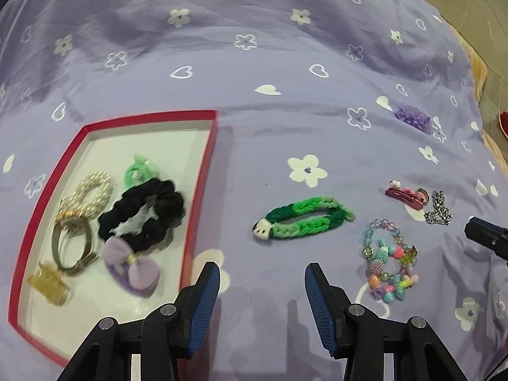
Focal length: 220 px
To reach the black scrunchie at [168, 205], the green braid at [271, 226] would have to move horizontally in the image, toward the left.
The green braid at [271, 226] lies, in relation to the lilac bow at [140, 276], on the right side of it in the image.
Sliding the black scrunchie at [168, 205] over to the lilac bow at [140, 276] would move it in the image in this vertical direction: down.
